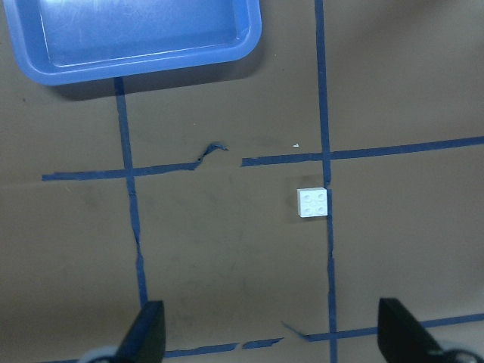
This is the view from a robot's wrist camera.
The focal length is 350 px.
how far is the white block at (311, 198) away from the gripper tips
26.7 cm
